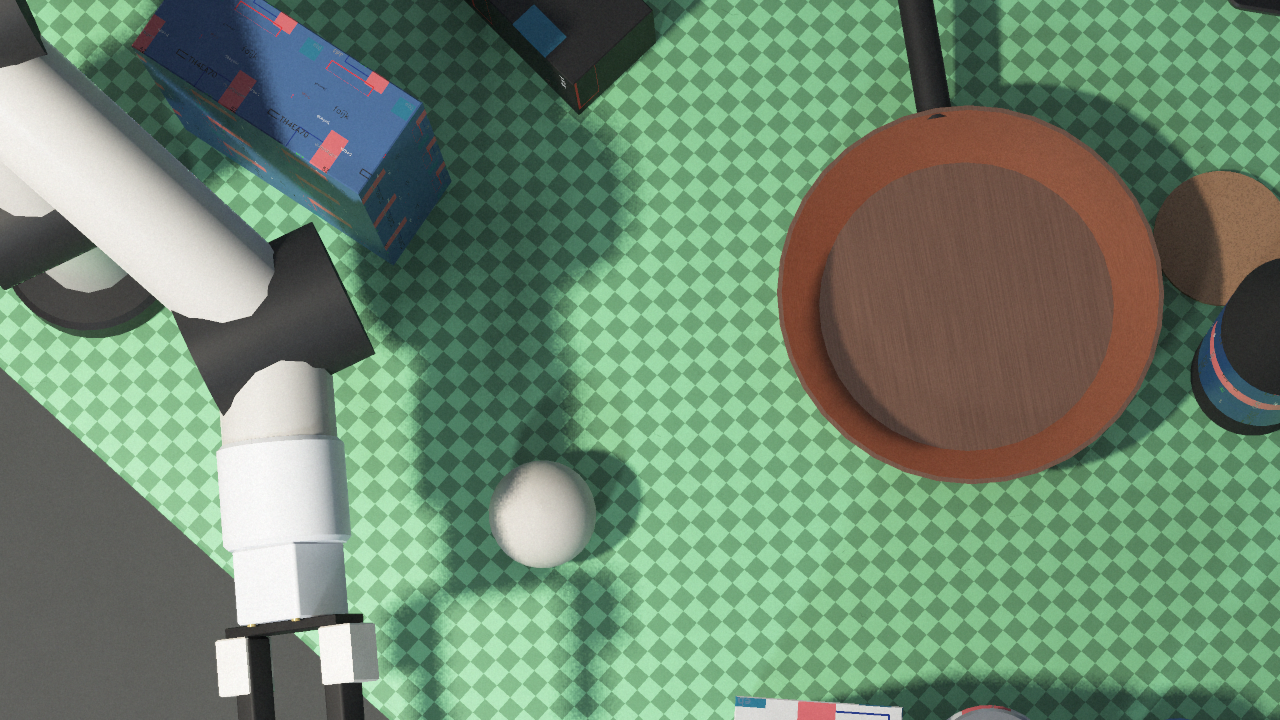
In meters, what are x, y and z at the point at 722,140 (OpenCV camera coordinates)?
(0.053, -0.141, 2.284)

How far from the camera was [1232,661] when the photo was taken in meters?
2.215

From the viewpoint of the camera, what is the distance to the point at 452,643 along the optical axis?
2232 mm

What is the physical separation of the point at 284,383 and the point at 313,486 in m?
0.061

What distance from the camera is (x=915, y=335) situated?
2.253 meters

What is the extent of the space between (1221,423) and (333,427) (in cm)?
56.9

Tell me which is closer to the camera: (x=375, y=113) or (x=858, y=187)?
(x=375, y=113)

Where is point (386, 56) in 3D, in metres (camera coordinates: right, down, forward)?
(-0.164, -0.196, 2.301)

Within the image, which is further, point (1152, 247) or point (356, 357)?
point (1152, 247)

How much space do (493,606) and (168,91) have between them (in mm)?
378

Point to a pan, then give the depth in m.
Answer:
[969,286], 2.258 m

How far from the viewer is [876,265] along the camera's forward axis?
7.422ft

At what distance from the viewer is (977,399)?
2.245 meters

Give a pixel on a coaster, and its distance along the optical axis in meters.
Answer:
(1216, 234), 2.259 meters

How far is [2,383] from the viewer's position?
3208mm

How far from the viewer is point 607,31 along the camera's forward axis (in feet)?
7.281

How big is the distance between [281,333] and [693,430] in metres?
0.333

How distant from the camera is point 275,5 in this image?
2.309m
